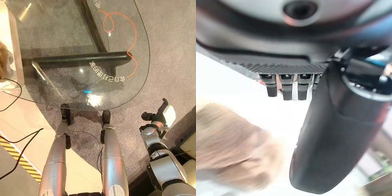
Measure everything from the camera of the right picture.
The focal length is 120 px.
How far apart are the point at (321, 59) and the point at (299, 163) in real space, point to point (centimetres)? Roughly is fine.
Roughly 6 cm in a straight line.

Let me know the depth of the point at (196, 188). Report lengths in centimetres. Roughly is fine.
Close to 11 cm.

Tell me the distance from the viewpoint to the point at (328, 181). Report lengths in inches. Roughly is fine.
I'd estimate 3 in.

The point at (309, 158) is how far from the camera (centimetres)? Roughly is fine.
7 cm or so.

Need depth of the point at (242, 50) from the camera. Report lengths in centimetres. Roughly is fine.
I'd estimate 5 cm.

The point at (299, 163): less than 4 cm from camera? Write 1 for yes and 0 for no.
0

